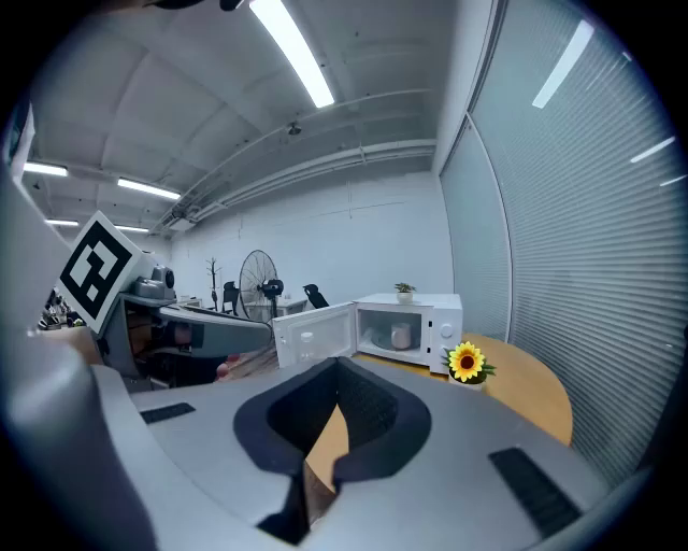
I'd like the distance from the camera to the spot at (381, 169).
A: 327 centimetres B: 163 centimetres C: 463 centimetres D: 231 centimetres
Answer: D
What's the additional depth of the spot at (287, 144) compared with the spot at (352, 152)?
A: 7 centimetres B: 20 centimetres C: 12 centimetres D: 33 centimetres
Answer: D
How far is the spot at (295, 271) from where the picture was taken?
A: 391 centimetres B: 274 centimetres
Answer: B
